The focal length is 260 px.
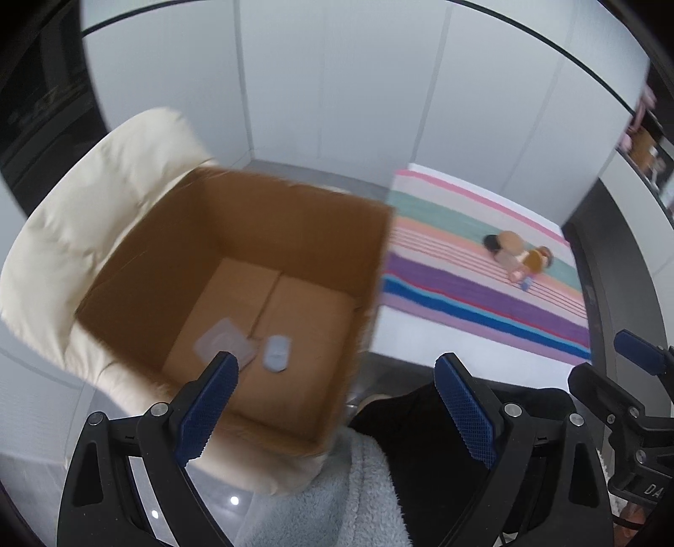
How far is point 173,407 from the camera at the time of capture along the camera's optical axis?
6.7 centimetres

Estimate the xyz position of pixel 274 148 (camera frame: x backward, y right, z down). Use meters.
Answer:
(-1.288, -0.342, -0.763)

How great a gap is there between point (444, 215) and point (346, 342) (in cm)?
36.8

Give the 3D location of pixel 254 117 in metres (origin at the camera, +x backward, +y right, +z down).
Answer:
(-1.134, -0.433, -0.899)

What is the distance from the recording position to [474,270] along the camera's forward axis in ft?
1.541

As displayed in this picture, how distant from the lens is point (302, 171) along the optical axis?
4.350 ft

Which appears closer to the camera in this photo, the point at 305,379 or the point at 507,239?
the point at 305,379

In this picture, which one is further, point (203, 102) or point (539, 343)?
point (203, 102)

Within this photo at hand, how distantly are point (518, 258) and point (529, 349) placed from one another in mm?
190

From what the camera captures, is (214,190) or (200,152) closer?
(214,190)

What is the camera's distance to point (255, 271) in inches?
18.72

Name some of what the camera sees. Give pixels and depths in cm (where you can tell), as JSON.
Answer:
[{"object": "clear square lid", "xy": [223, 343]}, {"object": "cream padded chair", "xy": [97, 219]}, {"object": "open cardboard box", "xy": [303, 236], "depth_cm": 37.8}, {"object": "pale fleece", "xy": [337, 497], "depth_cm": 25.7}, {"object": "striped cloth", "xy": [472, 290], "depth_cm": 44.5}]

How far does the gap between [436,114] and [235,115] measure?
0.967m

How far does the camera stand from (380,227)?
0.317m

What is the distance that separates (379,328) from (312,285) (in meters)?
0.149

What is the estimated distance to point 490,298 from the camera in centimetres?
43.8

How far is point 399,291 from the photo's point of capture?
1.417ft

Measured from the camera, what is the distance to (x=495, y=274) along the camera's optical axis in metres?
0.470
